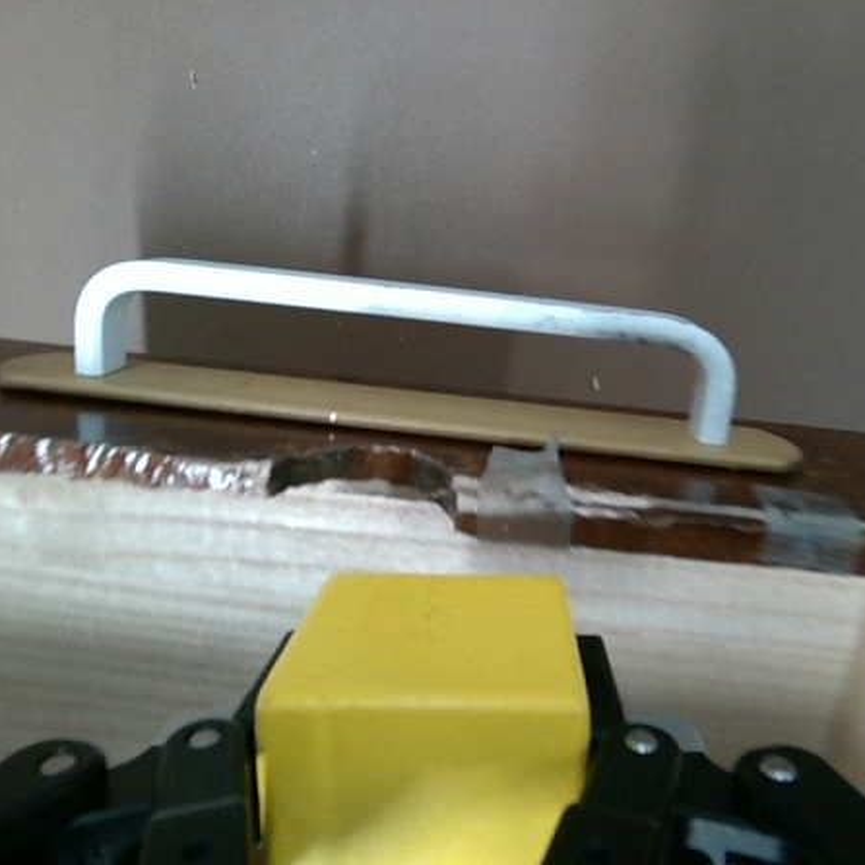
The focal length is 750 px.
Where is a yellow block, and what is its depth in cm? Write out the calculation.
Position in the image: (425, 728)
Edge pixels: (256, 719), (588, 719)
Size in the image = 588 - 256 = 332 px
Physical size ≈ 4.9 cm
Distance = focal length * physical size / size in the image = 750 * 4.9 / 332 = 11.1 cm
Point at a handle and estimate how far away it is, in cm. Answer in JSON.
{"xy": [101, 303], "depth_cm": 18.8}
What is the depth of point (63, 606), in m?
0.26
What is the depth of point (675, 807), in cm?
10.0
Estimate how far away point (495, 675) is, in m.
0.12
